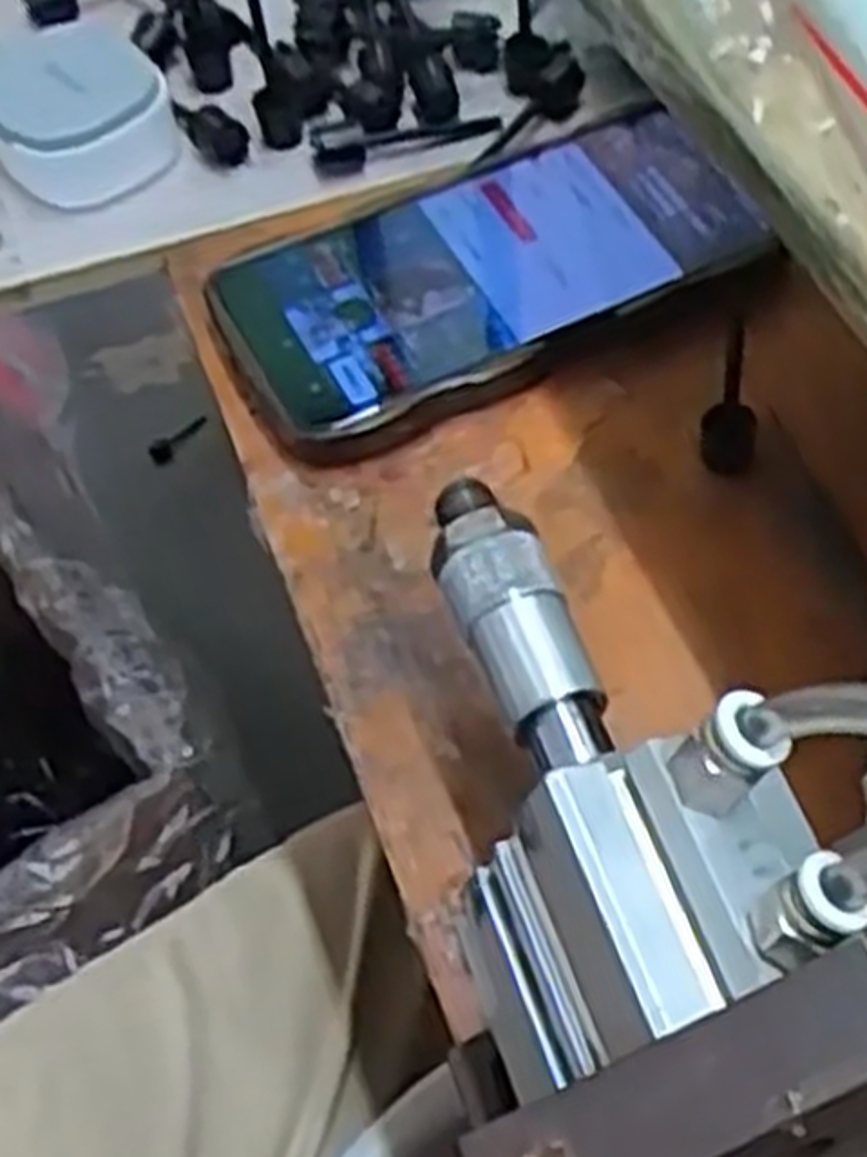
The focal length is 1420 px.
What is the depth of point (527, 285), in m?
0.409
